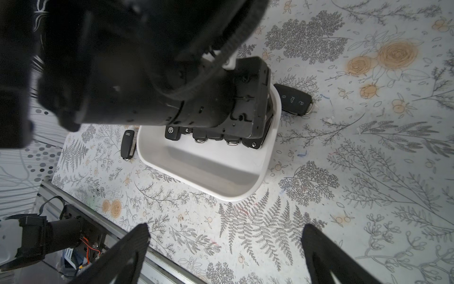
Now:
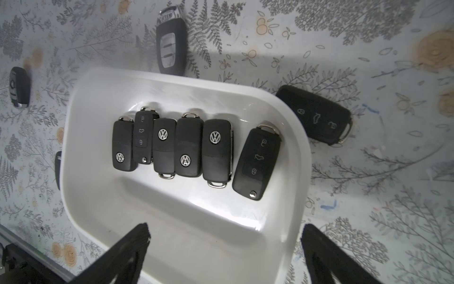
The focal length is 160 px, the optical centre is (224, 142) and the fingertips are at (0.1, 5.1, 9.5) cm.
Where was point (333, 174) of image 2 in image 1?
[305, 134]
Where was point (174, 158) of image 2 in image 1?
[207, 126]
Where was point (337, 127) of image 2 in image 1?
[303, 104]
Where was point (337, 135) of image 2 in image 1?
[304, 109]
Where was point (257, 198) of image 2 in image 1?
[256, 147]
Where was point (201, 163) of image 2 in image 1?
[224, 128]
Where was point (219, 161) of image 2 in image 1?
[235, 124]
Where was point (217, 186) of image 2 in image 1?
[233, 144]
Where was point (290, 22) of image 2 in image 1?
[280, 53]
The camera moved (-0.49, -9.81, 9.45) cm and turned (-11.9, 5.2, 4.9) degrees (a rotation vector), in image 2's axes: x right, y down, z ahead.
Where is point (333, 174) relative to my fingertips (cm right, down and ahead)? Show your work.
Same point in image 1: (305, 134)
Lens distortion: small
Without the rotation = (305, 134) rotated by (11.9, -5.2, -4.9) degrees = (288, 95)
Disparity in y = 95 - 174 = -79 px
Pixels from centre = 95 - 142 = -47 px
Depth = (focal length × move down - pixels from centre × move ahead) / disparity = (160 × (-9.81) - (-47) × 9.45) / (-79) = (-1569.6 - (-444.15)) / (-79) = -1125.45 / (-79) = 14.2 cm
Right of the camera ≈ 9.7 cm
Down from the camera ≈ 2.7 cm
From the fingertips = (right, down, depth) - fingertips = (9.7, 2.7, 14.2) - (0.1, 5.1, 9.5) = (9.6, -2.4, 4.7) cm
Between the fingers? no
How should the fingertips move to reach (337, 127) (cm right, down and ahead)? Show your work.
Same point in image 1: (303, 104)
Lens distortion: small
Without the rotation = (303, 104) rotated by (11.9, -5.2, -4.9) degrees = (286, 62)
Disparity in y = 62 - 127 = -65 px
Pixels from centre = 62 - 142 = -80 px
Depth = (focal length × move down - pixels from centre × move ahead) / disparity = (160 × (-9.81) - (-80) × 9.45) / (-65) = (-1569.6 - (-756)) / (-65) = -813.6 / (-65) = 12.5 cm
Right of the camera = (x - centre x) × depth / focal length = (337 - 224) × 12.5 / 160 = 8.8 cm
Down from the camera = (y - centre y) × depth / focal length = (127 - 142) × 12.5 / 160 = -1.2 cm
From the fingertips = (right, down, depth) - fingertips = (8.8, -1.2, 12.5) - (0.1, 5.1, 9.5) = (8.7, -6.3, 3.0) cm
Between the fingers? no
